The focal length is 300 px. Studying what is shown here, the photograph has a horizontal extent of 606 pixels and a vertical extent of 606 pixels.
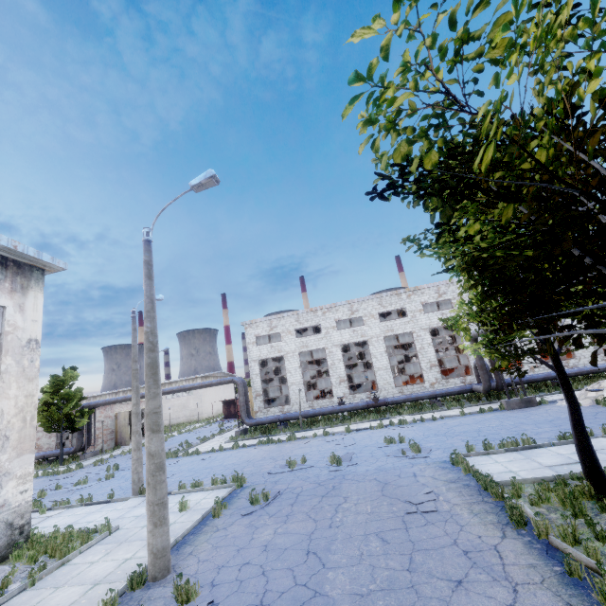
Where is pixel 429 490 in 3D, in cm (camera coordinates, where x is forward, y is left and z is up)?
(904, -377, -558)

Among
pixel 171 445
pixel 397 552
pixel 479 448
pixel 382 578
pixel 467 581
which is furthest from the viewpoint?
pixel 171 445

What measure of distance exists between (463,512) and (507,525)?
40.7 inches

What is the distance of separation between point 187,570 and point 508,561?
680cm

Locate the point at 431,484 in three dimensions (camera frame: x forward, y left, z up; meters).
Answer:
(9.59, -4.06, -5.74)

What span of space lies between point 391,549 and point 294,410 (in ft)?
83.1

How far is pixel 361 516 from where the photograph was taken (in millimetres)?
8234

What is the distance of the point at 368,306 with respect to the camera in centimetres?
3206

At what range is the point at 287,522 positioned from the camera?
8.65 meters

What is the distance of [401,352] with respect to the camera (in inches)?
1853

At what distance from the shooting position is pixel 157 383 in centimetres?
803

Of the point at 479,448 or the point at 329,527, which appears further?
the point at 479,448

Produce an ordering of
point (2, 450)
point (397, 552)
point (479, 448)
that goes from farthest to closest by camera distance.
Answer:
point (479, 448) → point (2, 450) → point (397, 552)

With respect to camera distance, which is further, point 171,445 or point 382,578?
point 171,445

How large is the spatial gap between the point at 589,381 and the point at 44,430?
152ft

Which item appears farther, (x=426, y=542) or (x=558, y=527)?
(x=426, y=542)

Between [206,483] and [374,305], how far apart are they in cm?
2303

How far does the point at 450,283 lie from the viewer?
3109 centimetres

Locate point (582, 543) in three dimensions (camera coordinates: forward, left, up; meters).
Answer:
(5.23, -4.83, -4.16)

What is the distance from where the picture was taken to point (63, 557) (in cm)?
871

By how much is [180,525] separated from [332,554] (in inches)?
224

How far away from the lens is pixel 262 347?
33.1 meters

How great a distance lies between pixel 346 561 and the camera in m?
6.37
